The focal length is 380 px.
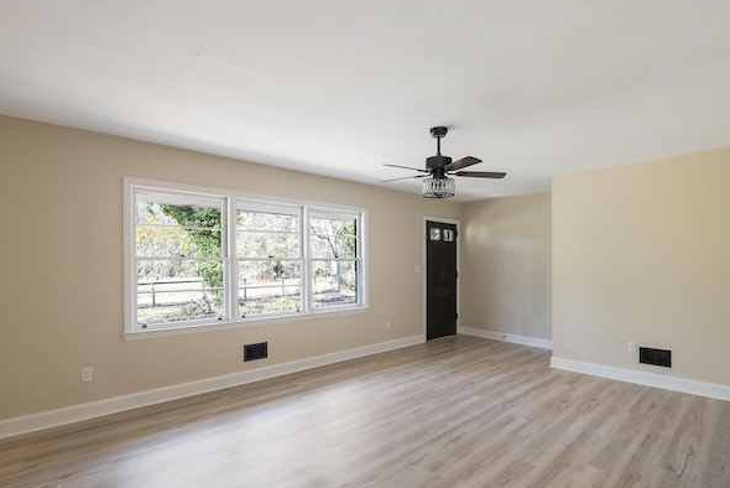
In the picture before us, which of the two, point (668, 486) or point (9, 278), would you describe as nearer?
point (668, 486)

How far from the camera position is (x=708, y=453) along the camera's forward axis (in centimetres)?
270

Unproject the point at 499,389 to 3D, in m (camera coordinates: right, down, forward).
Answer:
(1.49, 1.62, 4.16)

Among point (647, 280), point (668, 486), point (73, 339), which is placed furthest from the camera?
point (647, 280)

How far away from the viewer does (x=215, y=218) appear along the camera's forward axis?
4.39 m

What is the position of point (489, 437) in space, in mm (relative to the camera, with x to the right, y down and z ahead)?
(1005, 1566, 3017)

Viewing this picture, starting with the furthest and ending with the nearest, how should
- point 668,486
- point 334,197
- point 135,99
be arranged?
1. point 334,197
2. point 135,99
3. point 668,486

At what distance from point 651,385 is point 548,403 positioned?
1.49 metres

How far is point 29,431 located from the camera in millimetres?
3175

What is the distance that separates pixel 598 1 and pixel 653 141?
8.70 ft

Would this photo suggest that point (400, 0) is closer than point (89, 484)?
Yes

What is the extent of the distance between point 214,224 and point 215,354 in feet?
4.78

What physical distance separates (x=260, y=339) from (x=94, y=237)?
6.61ft

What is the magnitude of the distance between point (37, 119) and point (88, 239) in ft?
3.48

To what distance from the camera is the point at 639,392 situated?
403cm

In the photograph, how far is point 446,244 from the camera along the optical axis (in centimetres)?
722

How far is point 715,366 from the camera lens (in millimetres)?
3854

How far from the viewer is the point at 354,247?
19.1ft

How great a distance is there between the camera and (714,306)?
3887 mm

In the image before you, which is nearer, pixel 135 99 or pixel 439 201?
pixel 135 99

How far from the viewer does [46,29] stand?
2.01 metres

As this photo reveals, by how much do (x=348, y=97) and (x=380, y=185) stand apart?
3.21 meters

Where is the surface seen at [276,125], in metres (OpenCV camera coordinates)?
(-0.77, -1.03, 3.37)
